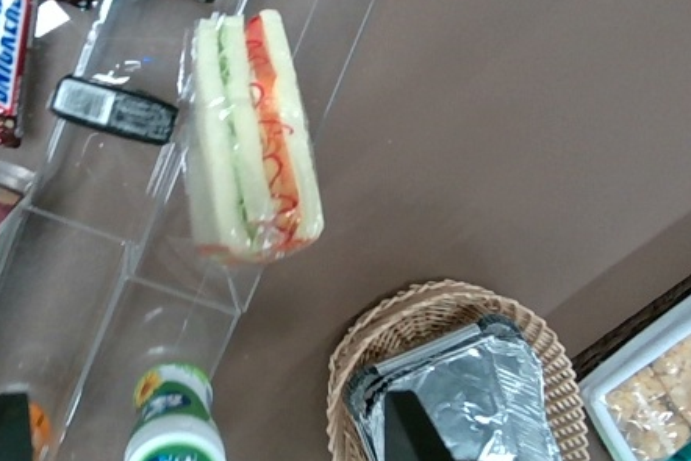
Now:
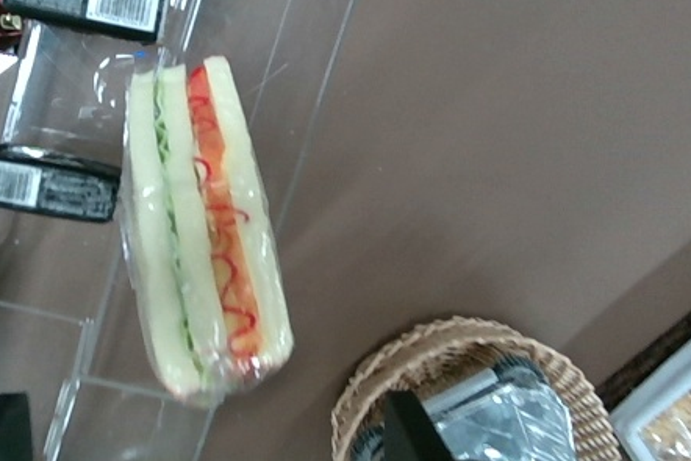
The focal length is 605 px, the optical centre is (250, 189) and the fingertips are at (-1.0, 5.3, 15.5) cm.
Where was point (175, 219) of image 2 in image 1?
[234, 126]
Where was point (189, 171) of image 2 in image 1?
[246, 92]
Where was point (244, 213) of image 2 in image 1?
[290, 127]
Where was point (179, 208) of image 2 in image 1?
[237, 118]
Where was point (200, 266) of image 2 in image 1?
[254, 160]
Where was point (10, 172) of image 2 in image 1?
[89, 93]
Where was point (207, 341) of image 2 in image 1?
[257, 214]
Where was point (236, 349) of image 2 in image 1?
[280, 223]
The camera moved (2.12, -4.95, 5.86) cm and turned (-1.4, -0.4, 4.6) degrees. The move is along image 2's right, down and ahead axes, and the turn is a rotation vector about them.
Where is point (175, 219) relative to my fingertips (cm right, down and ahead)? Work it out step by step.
Same point in image 1: (234, 126)
Lens distortion: small
Without the rotation = (234, 126) rotated by (1.4, 0.4, -4.6) degrees = (233, 112)
Shift in y = 112 - 219 = -107 px
Pixels from centre = 112 - 189 = -77 px
Depth = (focal length × move down - pixels from centre × move ahead) / shift = (605 × (-4.95) - (-77) × 5.86) / (-107) = (-2994.75 - (-451.22)) / (-107) = -2543.53 / (-107) = 23.8 cm
Right of the camera = (x - centre x) × depth / focal length = (175 - 250) × 23.8 / 605 = -3.0 cm
Down from the camera = (y - centre y) × depth / focal length = (219 - 189) × 23.8 / 605 = 1.2 cm
Offset = (right, down, depth) - fingertips = (-3.0, 1.2, 23.8) - (-1.0, 5.3, 15.5) = (-2.0, -4.1, 8.3) cm
Between the fingers? no
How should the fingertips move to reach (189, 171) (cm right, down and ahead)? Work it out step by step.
Same point in image 1: (246, 92)
Lens distortion: small
Without the rotation = (246, 92) rotated by (1.4, 0.4, -4.6) degrees = (242, 77)
Shift in y = 77 - 171 = -94 px
Pixels from centre = 77 - 189 = -112 px
Depth = (focal length × move down - pixels from centre × move ahead) / shift = (605 × (-4.95) - (-112) × 5.86) / (-94) = (-2994.75 - (-656.32)) / (-94) = -2338.43 / (-94) = 24.9 cm
Right of the camera = (x - centre x) × depth / focal length = (189 - 250) × 24.9 / 605 = -2.5 cm
Down from the camera = (y - centre y) × depth / focal length = (171 - 189) × 24.9 / 605 = -0.7 cm
Offset = (right, down, depth) - fingertips = (-2.5, -0.7, 24.9) - (-1.0, 5.3, 15.5) = (-1.5, -6.0, 9.4) cm
Between the fingers? no
